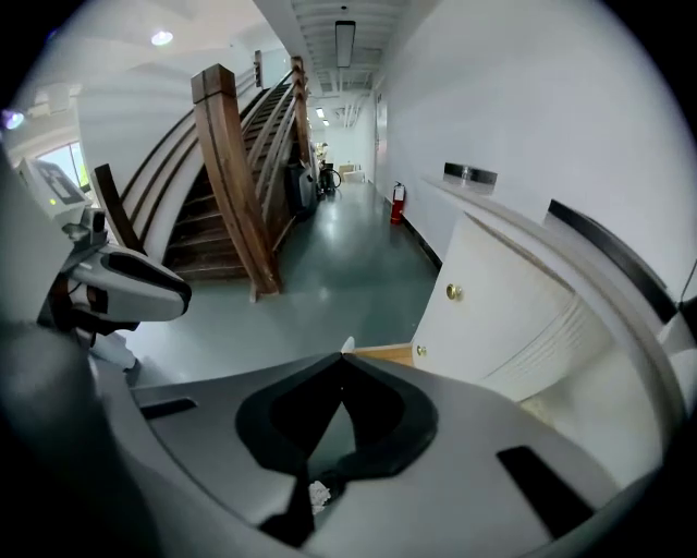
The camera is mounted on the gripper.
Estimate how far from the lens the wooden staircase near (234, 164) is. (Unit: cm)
roughly 58.8 centimetres
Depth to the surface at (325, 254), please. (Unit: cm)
roughly 147.8 centimetres
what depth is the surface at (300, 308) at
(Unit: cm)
roughly 99.8 centimetres
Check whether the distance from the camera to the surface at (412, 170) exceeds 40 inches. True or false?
true
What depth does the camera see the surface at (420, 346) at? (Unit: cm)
roughly 41.6 centimetres
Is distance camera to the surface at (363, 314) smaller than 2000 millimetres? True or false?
true
